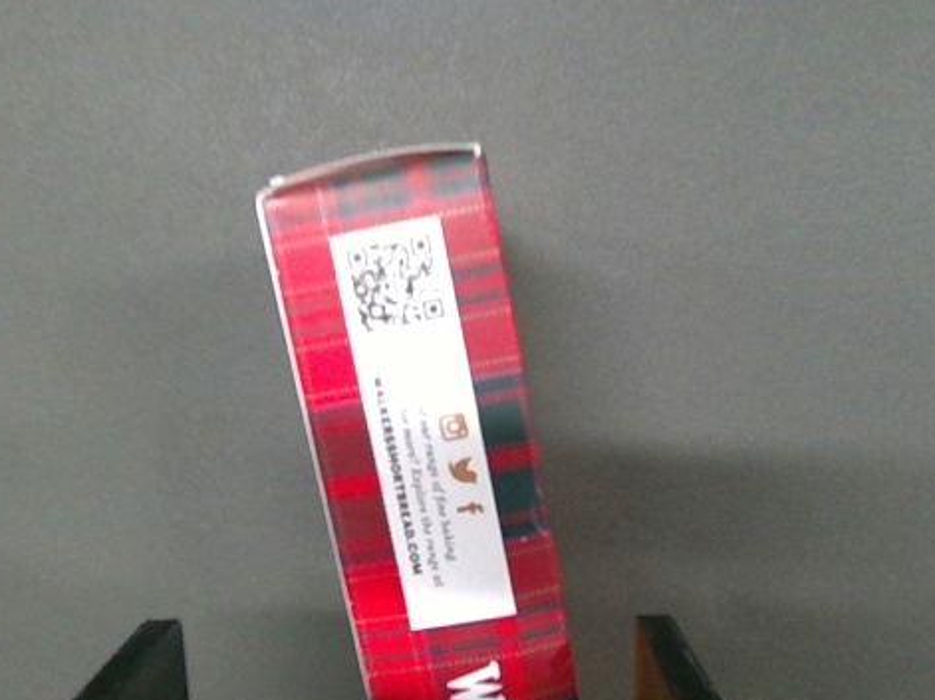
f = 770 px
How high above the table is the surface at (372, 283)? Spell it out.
ten centimetres
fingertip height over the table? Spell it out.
eight centimetres
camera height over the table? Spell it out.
twenty-three centimetres
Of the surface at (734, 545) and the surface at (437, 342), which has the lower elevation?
the surface at (734, 545)
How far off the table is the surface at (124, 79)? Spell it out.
zero centimetres
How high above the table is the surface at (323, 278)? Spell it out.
ten centimetres
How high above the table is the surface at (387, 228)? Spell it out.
ten centimetres
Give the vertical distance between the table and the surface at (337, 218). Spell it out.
ten centimetres
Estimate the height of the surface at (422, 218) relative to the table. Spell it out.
ten centimetres
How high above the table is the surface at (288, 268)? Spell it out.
ten centimetres
